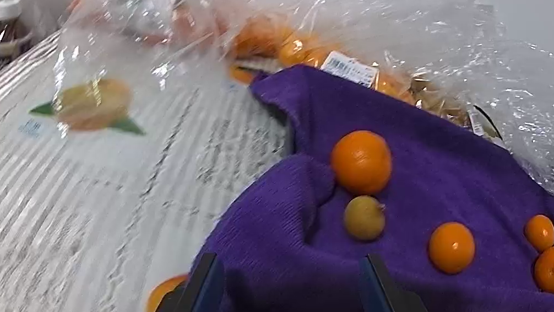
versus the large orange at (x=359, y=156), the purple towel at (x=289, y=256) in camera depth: closer
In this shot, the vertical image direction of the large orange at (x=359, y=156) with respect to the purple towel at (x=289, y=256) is up.
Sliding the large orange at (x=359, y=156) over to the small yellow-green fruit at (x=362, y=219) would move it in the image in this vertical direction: down.
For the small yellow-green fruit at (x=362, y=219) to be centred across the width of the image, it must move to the left.
